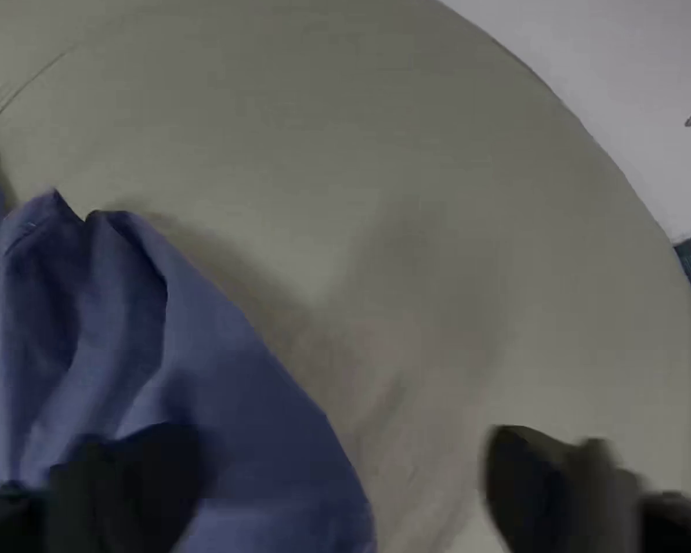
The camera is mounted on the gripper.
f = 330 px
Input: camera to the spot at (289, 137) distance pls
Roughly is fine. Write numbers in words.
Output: Twenty centimetres
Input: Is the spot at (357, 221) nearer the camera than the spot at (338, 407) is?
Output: No
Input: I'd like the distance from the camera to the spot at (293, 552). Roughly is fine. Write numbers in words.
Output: Twelve centimetres
